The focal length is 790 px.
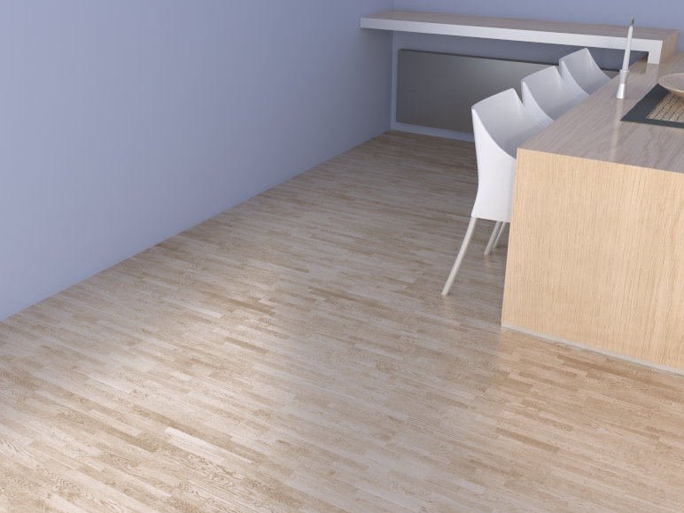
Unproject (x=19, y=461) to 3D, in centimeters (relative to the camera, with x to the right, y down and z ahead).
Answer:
(-96, 61, 233)

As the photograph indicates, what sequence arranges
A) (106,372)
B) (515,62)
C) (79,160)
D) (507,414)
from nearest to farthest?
(507,414)
(106,372)
(79,160)
(515,62)

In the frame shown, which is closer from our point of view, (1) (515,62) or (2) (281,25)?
(2) (281,25)

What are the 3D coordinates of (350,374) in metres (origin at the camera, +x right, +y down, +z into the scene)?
(0.03, 0.41, 2.76)

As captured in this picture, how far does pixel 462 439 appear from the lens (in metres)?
2.44

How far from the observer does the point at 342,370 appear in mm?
2782

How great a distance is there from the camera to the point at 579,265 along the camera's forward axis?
2816mm

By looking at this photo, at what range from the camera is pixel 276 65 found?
14.2 feet

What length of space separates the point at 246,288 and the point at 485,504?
1534mm

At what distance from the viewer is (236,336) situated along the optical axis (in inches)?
118

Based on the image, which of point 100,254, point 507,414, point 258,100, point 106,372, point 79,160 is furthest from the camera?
point 258,100

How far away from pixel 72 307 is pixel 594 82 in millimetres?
2922

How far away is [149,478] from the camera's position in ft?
7.42

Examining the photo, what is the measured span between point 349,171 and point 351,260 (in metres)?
1.31

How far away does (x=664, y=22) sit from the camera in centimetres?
453

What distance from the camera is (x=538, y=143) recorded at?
2825 millimetres

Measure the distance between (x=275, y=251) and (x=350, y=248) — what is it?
0.35 m

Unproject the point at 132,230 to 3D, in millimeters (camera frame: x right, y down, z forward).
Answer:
(-973, -119, 3628)

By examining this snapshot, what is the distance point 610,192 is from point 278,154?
2.29 metres

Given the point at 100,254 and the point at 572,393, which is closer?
the point at 572,393

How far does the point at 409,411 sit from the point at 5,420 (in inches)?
51.1

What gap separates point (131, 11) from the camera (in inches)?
131
